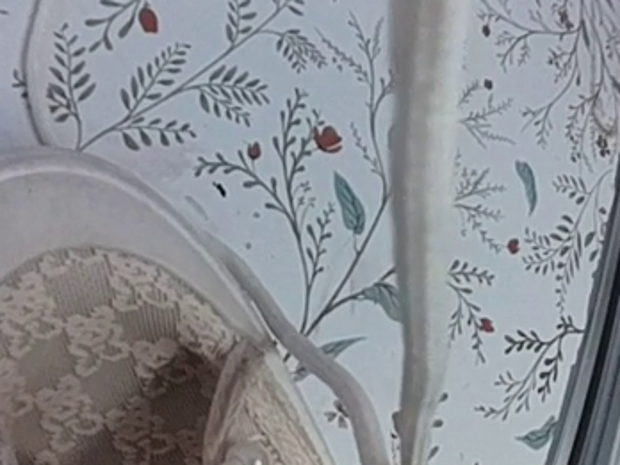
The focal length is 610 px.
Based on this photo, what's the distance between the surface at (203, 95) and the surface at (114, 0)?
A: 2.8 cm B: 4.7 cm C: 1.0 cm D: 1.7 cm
B

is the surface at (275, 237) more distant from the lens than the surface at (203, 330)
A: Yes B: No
A

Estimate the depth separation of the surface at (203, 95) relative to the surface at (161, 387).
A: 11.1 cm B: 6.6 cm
B

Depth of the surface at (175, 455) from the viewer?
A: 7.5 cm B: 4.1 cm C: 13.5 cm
C

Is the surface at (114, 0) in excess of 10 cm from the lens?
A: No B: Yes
B

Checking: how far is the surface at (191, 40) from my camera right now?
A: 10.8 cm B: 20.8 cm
B

